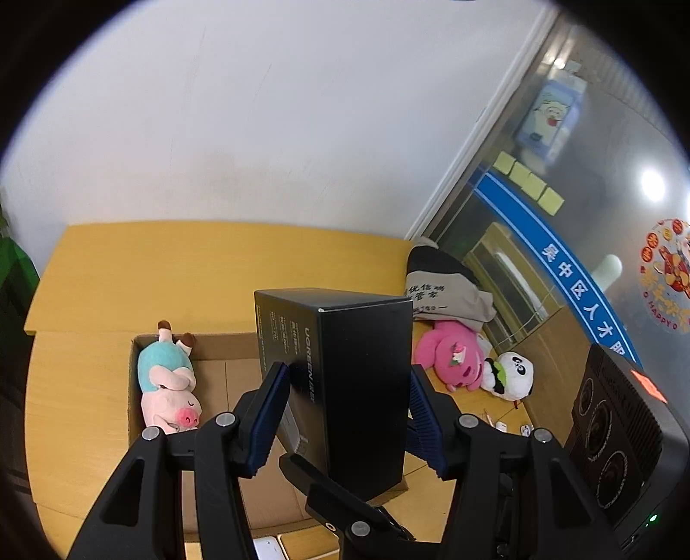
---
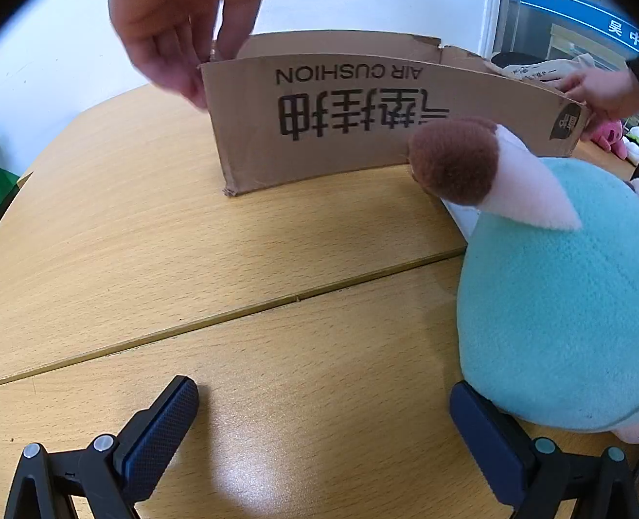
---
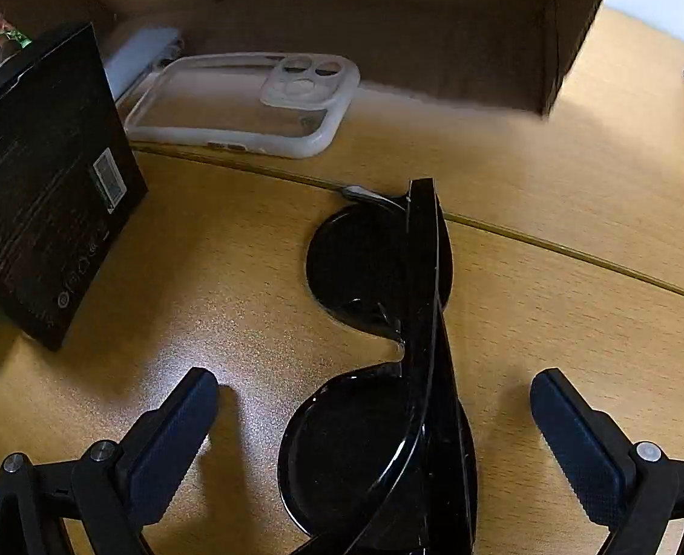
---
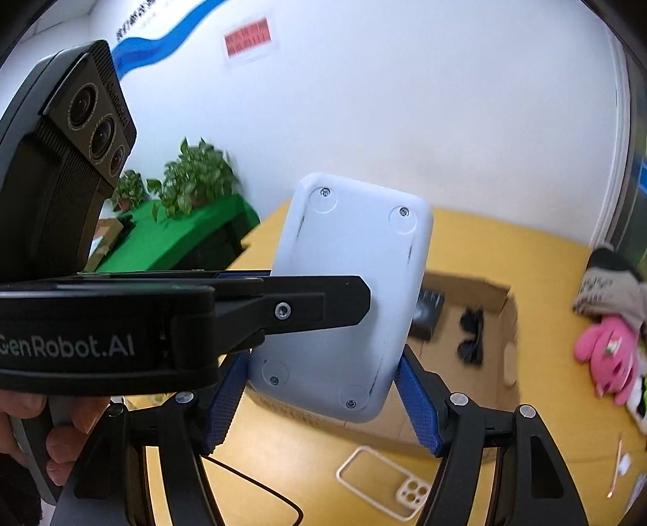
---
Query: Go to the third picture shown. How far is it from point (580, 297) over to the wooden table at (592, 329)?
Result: Looks like 14 mm.
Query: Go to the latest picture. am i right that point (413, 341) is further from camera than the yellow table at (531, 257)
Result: nope
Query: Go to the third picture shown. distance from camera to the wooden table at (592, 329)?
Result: I'd estimate 114 mm.
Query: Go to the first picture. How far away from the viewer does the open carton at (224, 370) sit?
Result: It's about 459 mm away.
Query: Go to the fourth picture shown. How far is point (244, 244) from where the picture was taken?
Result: Close to 808 mm.
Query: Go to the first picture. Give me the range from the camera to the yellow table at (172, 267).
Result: Roughly 559 mm from the viewpoint.
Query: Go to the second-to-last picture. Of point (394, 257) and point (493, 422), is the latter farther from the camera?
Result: nope
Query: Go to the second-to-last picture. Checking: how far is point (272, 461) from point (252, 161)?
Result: My estimate is 133 mm.
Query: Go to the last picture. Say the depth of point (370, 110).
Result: Around 728 mm.
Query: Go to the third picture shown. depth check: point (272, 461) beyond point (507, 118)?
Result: nope
